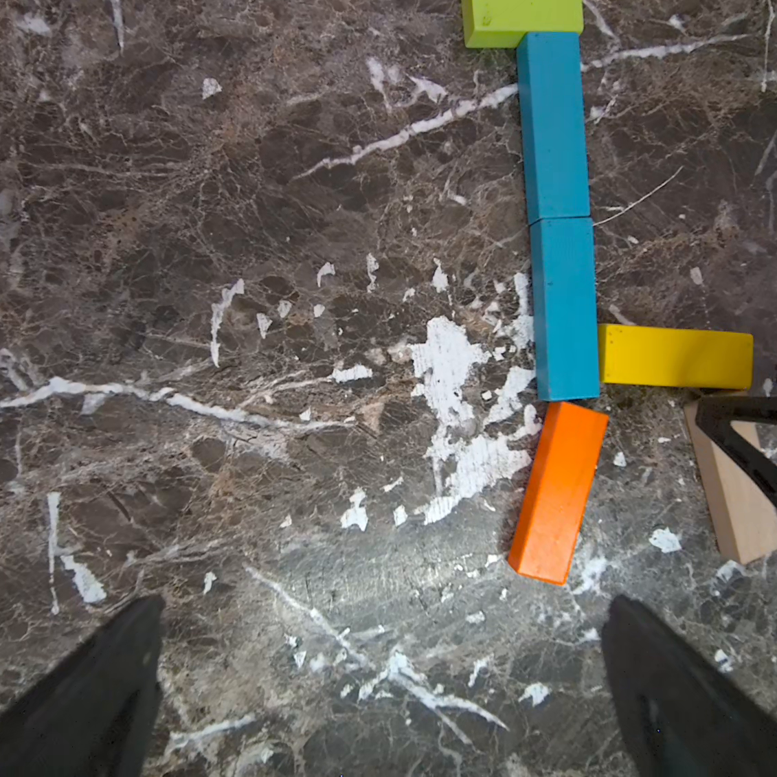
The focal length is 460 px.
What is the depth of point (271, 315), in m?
0.238
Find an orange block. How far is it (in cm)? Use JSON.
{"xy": [575, 426], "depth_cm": 24.9}
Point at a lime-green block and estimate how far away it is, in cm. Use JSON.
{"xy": [516, 2], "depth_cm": 23.6}
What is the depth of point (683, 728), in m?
0.072
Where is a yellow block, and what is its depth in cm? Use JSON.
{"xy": [667, 357], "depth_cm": 25.2}
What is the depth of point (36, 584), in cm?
22.4
